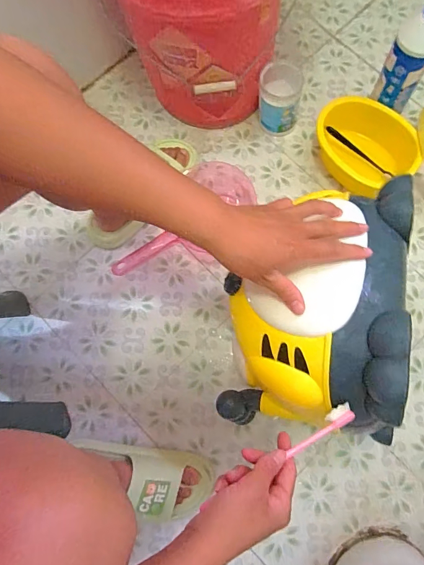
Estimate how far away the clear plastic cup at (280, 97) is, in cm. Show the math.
Edges: (282, 60), (276, 134)
Actual span: about 15.4 cm
Apparent span = sqrt((282 - 276)^2 + (134 - 60)^2) = 74 px
Focal length: about 360 px
Depth = focal length * actual span / apparent span = 360 * 15.4 / 74 = 74.9 cm
